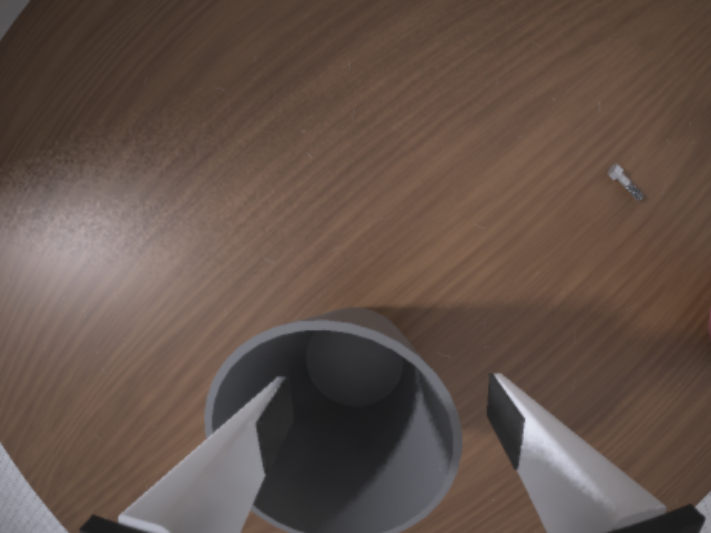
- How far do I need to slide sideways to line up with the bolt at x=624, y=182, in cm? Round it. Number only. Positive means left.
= -15
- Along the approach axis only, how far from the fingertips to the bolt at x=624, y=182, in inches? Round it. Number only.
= 3
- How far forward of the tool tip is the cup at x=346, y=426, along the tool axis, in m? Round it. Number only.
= 0.06
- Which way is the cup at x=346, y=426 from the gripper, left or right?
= left
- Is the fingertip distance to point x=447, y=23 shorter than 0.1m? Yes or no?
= no
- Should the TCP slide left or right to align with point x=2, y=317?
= left
